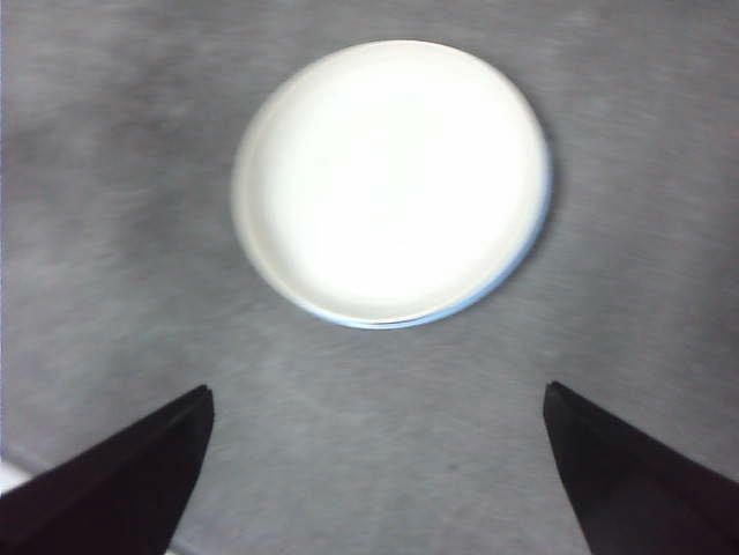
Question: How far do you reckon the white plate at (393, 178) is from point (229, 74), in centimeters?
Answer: 18.0 centimeters

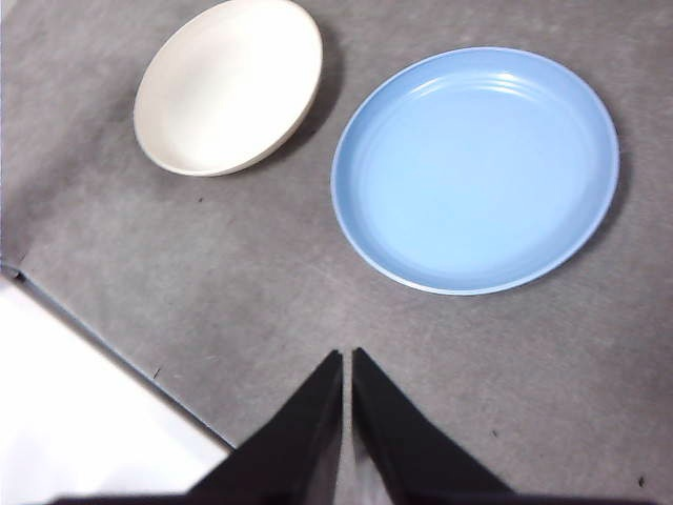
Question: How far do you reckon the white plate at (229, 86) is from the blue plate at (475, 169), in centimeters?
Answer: 26.1 centimeters

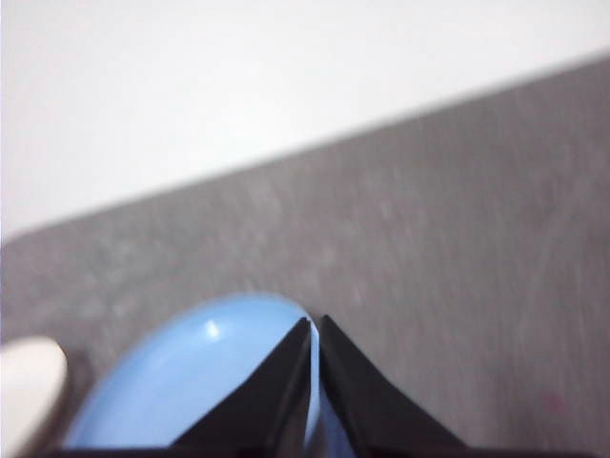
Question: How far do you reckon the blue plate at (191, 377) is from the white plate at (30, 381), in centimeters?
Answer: 18.4 centimeters

